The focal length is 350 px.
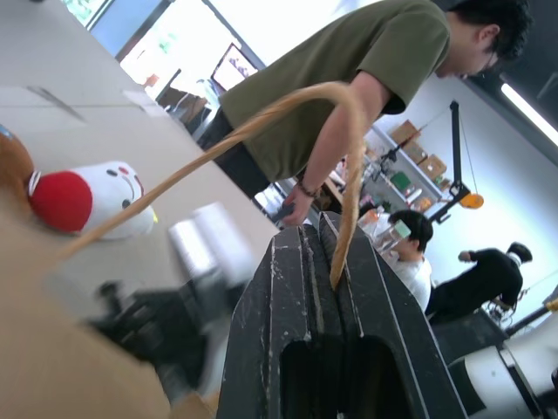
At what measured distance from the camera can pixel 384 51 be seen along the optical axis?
793 mm

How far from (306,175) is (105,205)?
64.4 cm

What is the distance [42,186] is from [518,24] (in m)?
1.080

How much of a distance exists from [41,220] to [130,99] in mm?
392

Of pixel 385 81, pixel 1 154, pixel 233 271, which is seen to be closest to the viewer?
pixel 233 271

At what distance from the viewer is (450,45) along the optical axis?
2.915ft

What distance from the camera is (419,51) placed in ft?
2.592

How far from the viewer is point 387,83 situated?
0.788 meters

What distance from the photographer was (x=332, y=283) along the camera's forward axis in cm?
6.6

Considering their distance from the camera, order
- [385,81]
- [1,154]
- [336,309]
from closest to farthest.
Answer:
[336,309]
[1,154]
[385,81]

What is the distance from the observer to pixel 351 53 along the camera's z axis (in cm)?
85.3

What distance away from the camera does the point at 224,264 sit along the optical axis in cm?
15.6

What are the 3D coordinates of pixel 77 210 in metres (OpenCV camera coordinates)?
(-0.156, 0.003, 0.262)

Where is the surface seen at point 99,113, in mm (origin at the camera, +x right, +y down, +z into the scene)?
(-245, -128, 465)

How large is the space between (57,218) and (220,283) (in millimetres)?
178

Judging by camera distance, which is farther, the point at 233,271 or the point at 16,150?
the point at 16,150

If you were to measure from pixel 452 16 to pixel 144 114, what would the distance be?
81.8 centimetres

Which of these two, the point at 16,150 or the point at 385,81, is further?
the point at 385,81

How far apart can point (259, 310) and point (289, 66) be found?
930mm

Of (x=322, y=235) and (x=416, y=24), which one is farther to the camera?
(x=416, y=24)

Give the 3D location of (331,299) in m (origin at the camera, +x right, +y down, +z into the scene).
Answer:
(0.010, 0.017, 0.063)

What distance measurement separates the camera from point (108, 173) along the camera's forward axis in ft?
0.954

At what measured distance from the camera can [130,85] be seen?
0.641 metres
